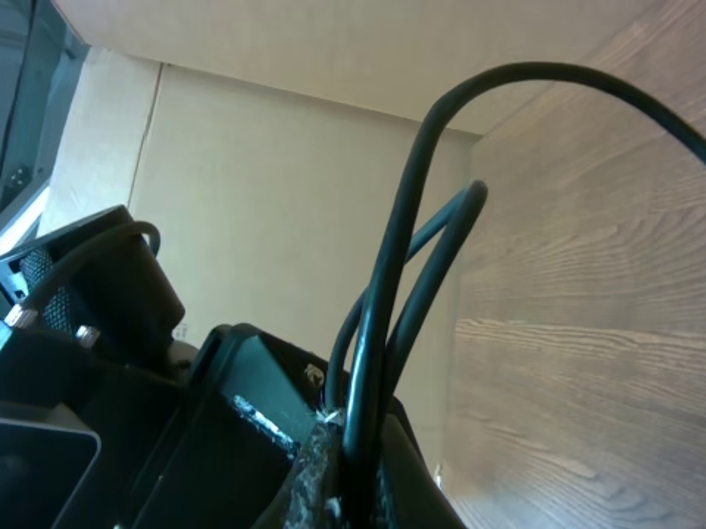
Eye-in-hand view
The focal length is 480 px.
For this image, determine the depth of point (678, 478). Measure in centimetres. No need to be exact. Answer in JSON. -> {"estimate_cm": 42}
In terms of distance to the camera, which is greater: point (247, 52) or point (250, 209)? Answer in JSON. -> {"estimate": "point (250, 209)"}
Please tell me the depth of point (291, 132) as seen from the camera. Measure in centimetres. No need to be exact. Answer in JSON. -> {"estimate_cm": 96}
